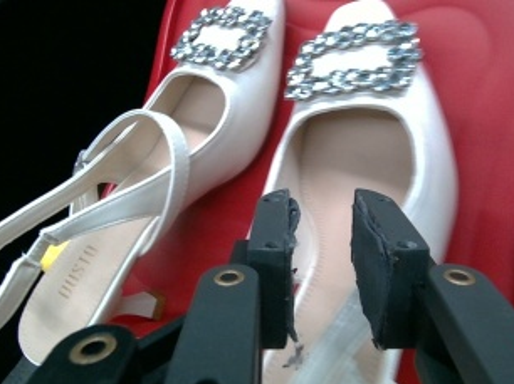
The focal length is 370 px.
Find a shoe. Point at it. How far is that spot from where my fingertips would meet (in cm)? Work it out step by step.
Where the fingertips would meet: at (321, 228), depth ≈ 11.2 cm
Shoe: at (136, 158), depth ≈ 21.5 cm
Forward = object depth − fingertip depth = 21.5 − 11.2 = 10.3 cm
Right of the fingertips ≈ -10.1 cm
Down from the fingertips ≈ -3.4 cm
Distance = √(forward² + right² + down²) = √(10.3² + (-10.1)² + (-3.4)²) = 14.8 cm
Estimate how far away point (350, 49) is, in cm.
18.1
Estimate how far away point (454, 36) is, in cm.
17.5
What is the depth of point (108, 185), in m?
0.219
